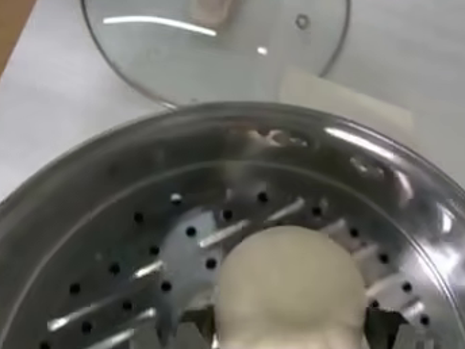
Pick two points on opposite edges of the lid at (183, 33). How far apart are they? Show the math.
Actual size ≈ 26.5 cm
Endpoints: (92, 33), (344, 33)
Apparent size = 344 − 92 = 252 px
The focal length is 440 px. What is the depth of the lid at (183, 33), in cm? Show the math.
Depth = focal length × actual size / apparent size = 440 × 26.5 / 252 = 46.3 cm
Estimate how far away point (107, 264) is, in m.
0.262
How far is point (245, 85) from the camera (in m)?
0.455
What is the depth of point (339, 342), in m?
0.214
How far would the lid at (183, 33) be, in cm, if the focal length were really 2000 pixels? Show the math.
Depth = focal length × actual size / apparent size = 2000 × 26.5 / 252 = 210.3 cm
